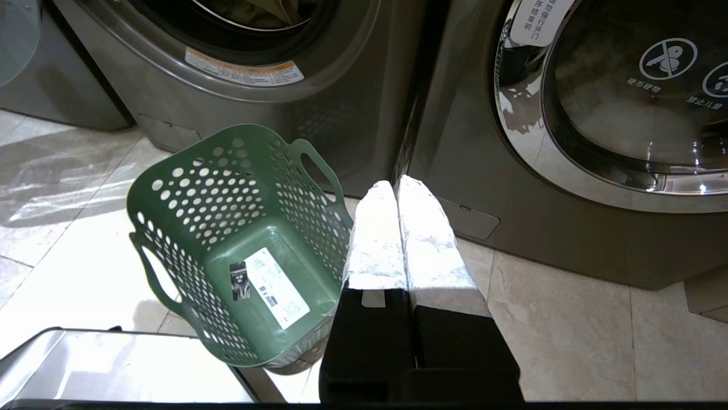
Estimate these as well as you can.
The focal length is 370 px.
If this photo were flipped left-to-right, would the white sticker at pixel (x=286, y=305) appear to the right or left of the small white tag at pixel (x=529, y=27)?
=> Right.
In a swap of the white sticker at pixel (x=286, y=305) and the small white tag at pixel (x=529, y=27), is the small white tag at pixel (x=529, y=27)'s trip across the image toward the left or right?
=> Left.
